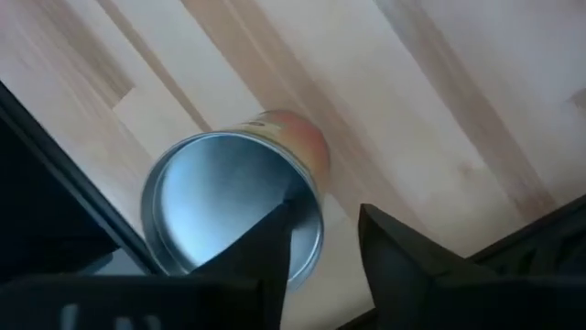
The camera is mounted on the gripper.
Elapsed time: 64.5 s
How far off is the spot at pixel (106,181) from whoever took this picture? It's roughly 21.3 cm from the lens.
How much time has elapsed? 64.5 seconds have elapsed.
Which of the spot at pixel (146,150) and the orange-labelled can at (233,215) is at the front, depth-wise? the orange-labelled can at (233,215)
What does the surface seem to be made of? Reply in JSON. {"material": "wood"}
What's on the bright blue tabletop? The surface is pale wood, not blue.
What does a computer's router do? A router passes data between networks, such as a home network and the internet.
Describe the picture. Dark gripper fingers reach toward an open, empty-looking can on a pale wooden surface.
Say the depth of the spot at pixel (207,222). That's 10.1 cm.
